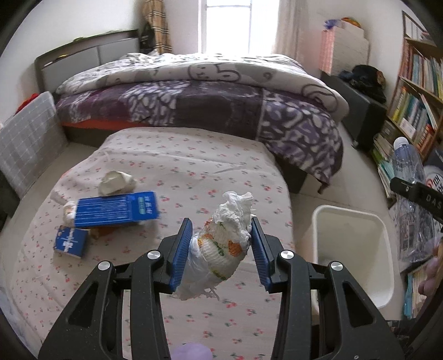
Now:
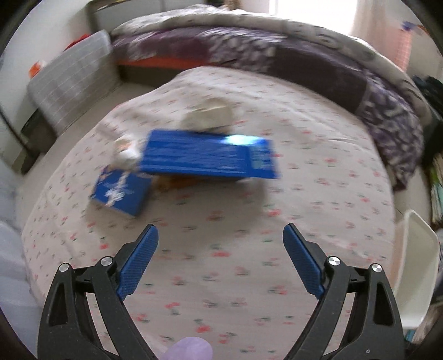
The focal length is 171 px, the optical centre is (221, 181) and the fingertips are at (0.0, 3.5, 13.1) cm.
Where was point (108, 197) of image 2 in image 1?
[64, 246]
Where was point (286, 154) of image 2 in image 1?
[173, 197]
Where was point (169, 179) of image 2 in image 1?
[96, 229]
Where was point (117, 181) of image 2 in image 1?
[68, 235]
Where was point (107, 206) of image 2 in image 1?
[64, 253]
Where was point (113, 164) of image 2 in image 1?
[64, 223]
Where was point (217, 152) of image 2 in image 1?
[115, 208]
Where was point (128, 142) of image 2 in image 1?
[72, 207]
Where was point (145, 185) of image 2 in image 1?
[84, 236]
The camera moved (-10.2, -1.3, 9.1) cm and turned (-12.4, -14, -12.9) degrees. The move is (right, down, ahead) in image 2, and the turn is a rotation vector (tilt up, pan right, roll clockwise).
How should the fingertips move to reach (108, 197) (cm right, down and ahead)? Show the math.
In image 1: (64, 246)
Lens distortion: too large to triangulate
Depth ≈ 18.5 cm
Right of the camera ≈ -14.6 cm
Down from the camera ≈ 2.1 cm
From the fingertips = (right, down, depth) − fingertips = (-14.6, 2.1, 18.5) − (0.0, 3.5, 13.1) = (-14.6, -1.4, 5.4) cm
Would the fingertips close on that exact spot? no
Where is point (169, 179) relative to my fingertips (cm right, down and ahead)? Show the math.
In image 1: (96, 229)
Lens distortion: too large to triangulate
Depth ≈ 20.2 cm
Right of the camera ≈ -6.4 cm
Down from the camera ≈ -0.3 cm
From the fingertips = (right, down, depth) − fingertips = (-6.4, -0.3, 20.2) − (0.0, 3.5, 13.1) = (-6.4, -3.8, 7.1) cm
Would the fingertips close on that exact spot? no
